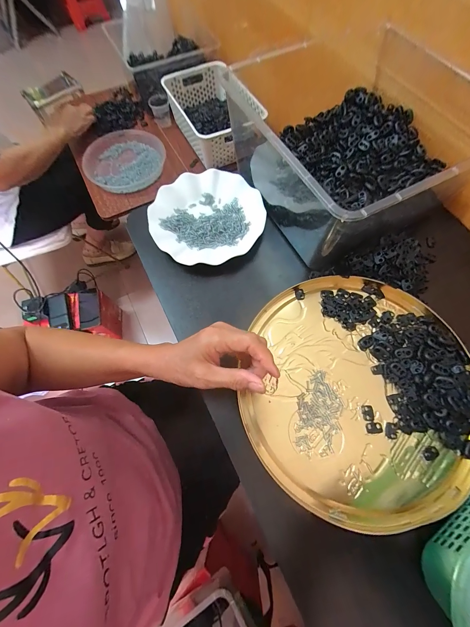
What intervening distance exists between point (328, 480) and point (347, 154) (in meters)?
0.492

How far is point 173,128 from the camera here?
88.0 centimetres

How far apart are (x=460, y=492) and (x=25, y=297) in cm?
132.4

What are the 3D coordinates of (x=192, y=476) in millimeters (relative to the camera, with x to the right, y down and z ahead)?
(-75, 285, 450)

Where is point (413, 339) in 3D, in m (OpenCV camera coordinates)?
(0.240, 0.035, 0.346)

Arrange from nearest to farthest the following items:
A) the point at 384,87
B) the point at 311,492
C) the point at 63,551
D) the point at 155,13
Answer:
the point at 63,551 → the point at 311,492 → the point at 384,87 → the point at 155,13

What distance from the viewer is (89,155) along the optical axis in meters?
0.837

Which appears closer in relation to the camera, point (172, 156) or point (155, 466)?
point (155, 466)

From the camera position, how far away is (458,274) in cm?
39.5

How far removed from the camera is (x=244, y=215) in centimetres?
42.2

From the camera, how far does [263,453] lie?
0.309 m

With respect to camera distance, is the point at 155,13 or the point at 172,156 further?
the point at 155,13

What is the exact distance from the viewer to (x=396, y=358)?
333 mm

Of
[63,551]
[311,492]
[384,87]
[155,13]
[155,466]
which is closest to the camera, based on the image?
[63,551]

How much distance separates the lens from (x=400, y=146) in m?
0.421

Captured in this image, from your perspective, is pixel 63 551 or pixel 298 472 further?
pixel 298 472

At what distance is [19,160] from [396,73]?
3.072 feet

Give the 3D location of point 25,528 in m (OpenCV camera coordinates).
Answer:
(-0.155, 0.158, 0.190)

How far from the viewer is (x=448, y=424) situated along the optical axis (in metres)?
0.300

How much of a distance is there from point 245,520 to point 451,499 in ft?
2.751

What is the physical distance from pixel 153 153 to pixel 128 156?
0.283ft

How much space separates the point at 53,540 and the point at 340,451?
0.935 ft

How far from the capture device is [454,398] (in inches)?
11.87
